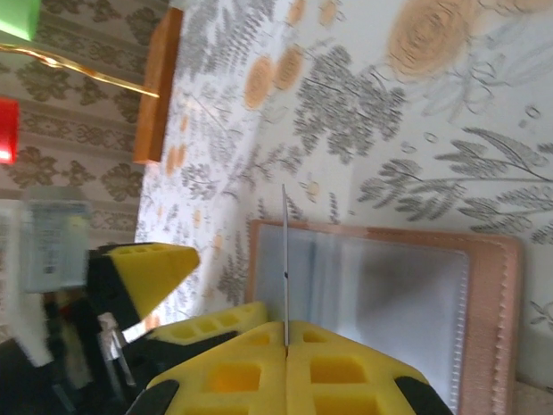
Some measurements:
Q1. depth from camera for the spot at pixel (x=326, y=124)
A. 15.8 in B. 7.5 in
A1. B.

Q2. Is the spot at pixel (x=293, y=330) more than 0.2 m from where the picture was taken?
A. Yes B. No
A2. B.

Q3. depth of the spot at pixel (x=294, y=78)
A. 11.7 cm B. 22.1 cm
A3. B.

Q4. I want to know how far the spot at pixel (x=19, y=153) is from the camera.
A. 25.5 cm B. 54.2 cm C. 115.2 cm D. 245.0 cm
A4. B.

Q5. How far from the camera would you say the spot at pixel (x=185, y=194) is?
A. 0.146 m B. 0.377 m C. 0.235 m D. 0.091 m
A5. B.

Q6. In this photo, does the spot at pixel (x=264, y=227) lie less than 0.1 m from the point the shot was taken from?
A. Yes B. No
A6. B.

